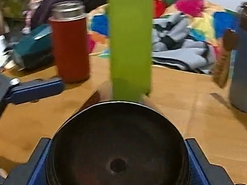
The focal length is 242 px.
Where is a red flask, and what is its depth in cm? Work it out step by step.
Position in the image: (69, 41)
Opposite edges: (65, 1), (74, 83)
Span in pixels = √((74 − 65)² + (83 − 1)²) = 82 px
Real span ≈ 13.4 cm
Distance = focal length × real span / span in pixels = 242 × 13.4 / 82 = 39.5 cm
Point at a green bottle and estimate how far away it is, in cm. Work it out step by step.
Position in the image: (131, 35)
Opposite edges: (108, 35), (151, 36)
Span in pixels = √((151 − 108)² + (36 − 35)²) = 43 px
Real span ≈ 5.9 cm
Distance = focal length × real span / span in pixels = 242 × 5.9 / 43 = 33.2 cm
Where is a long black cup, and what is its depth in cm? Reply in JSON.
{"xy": [118, 170], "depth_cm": 11.0}
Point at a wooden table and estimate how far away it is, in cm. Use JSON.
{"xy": [230, 137], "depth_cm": 27.4}
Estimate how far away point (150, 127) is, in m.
0.113
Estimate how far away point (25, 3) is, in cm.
184.4
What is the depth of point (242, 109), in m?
0.317
